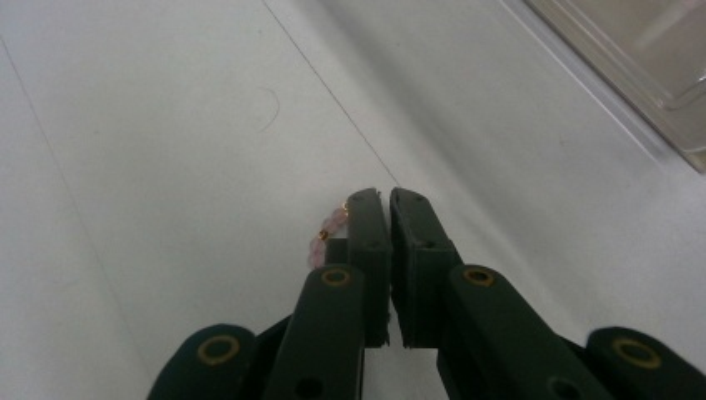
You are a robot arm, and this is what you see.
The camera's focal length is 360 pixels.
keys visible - No
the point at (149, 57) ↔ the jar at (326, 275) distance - Can't see any jar
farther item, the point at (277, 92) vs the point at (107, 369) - The point at (277, 92)
